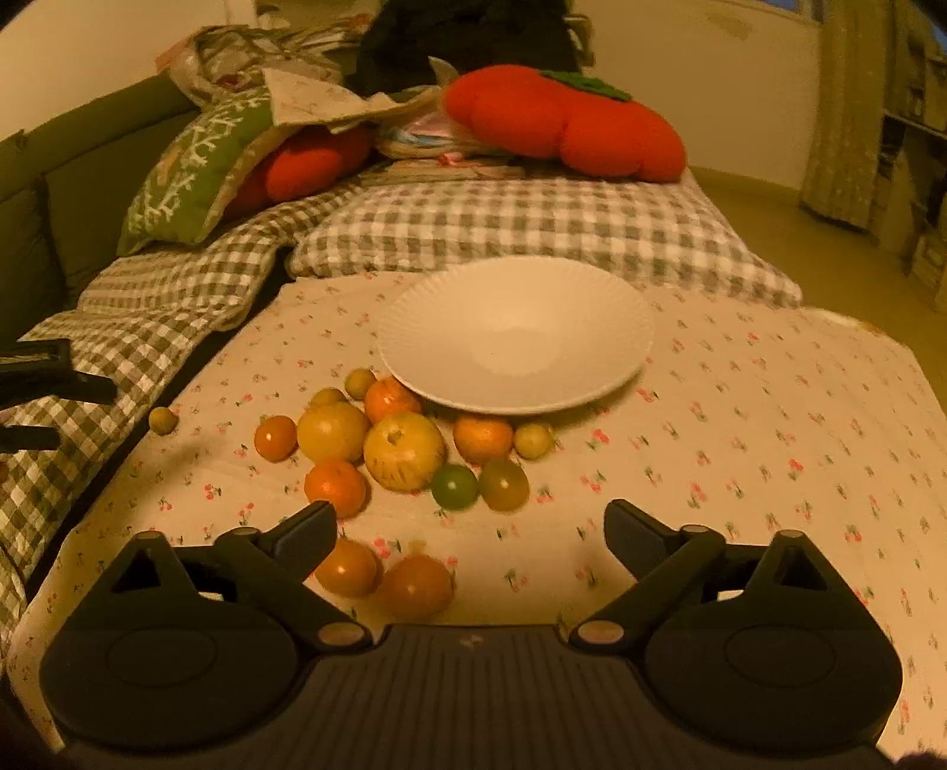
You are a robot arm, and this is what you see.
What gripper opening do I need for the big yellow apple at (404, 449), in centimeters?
4.8 cm
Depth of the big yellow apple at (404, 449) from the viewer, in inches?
10.0 in
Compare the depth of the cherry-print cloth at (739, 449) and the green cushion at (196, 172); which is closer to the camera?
the cherry-print cloth
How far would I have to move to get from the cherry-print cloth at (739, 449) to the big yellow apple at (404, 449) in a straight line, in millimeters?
225 mm
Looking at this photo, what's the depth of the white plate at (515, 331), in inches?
14.6 in
